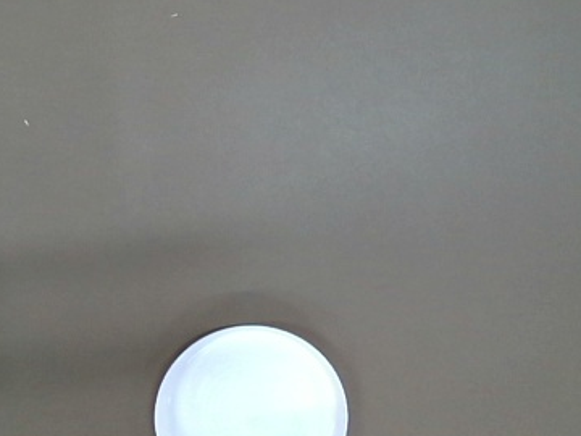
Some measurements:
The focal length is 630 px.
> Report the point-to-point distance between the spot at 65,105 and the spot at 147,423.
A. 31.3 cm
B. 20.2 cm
A. 31.3 cm
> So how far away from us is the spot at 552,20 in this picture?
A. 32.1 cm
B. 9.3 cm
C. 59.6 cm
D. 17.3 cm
C. 59.6 cm
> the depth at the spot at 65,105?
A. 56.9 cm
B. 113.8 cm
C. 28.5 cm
A. 56.9 cm
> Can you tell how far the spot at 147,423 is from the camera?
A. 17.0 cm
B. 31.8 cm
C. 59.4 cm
C. 59.4 cm
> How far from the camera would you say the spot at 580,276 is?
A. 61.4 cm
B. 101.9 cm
A. 61.4 cm
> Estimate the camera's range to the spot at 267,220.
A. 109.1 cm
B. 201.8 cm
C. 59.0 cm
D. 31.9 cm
C. 59.0 cm
